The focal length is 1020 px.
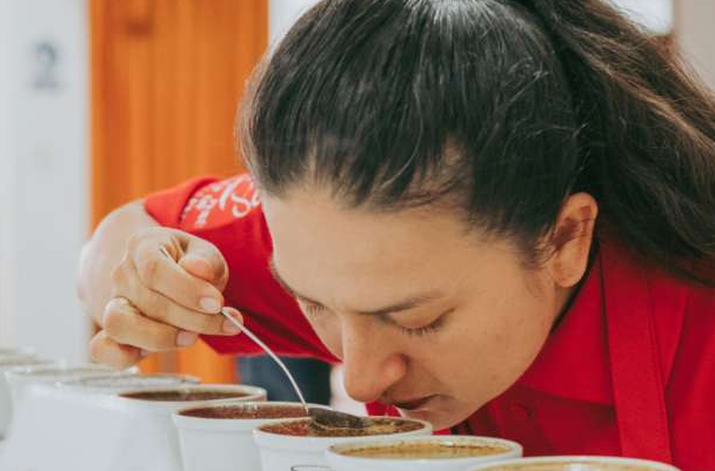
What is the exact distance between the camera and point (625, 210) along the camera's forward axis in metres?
0.95

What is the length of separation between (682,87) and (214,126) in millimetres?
4193

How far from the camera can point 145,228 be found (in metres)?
1.28

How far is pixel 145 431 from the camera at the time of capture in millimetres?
544

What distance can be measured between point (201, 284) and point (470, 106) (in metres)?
0.39

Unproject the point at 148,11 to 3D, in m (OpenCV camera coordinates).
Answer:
(-1.02, -1.10, 5.00)

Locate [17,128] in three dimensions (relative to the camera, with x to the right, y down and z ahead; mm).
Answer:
(-1545, -486, 4631)

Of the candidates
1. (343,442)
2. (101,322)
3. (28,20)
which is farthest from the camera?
(28,20)

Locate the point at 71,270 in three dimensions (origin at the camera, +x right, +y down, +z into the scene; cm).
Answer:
(-133, 16, 474)

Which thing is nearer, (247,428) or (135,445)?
(135,445)

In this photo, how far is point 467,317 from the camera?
0.87 m

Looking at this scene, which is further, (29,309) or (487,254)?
(29,309)

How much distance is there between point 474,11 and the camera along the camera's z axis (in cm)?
89

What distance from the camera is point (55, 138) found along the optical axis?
4707 millimetres

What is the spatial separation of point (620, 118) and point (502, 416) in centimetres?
33

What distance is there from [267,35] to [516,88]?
4503 mm

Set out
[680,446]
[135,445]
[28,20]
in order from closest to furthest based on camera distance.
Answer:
[135,445] → [680,446] → [28,20]

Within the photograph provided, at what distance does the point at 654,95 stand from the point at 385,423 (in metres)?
0.41

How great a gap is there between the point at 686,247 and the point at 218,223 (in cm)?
60

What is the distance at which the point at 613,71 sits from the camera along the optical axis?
938 mm

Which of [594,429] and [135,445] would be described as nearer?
[135,445]

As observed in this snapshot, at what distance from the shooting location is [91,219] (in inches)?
195

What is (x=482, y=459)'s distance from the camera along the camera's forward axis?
2.29 feet
